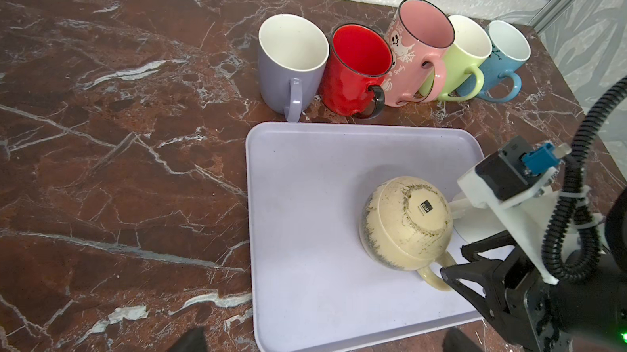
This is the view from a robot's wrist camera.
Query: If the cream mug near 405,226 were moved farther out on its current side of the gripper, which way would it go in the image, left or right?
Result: right
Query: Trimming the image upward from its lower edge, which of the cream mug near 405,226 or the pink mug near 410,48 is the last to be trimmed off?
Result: the pink mug
